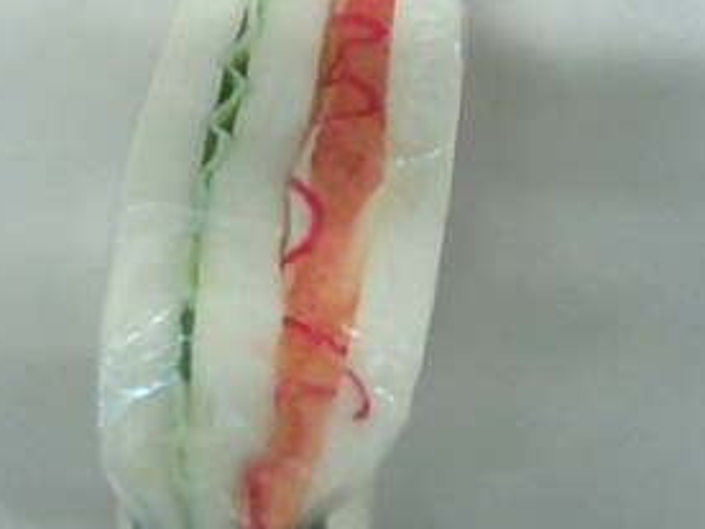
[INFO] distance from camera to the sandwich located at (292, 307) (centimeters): 12.7
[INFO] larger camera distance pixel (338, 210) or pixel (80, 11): pixel (80, 11)
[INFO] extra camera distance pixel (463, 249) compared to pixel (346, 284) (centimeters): 10.5
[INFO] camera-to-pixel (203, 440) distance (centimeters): 12.2
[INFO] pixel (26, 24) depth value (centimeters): 21.5
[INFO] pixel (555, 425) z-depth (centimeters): 25.2
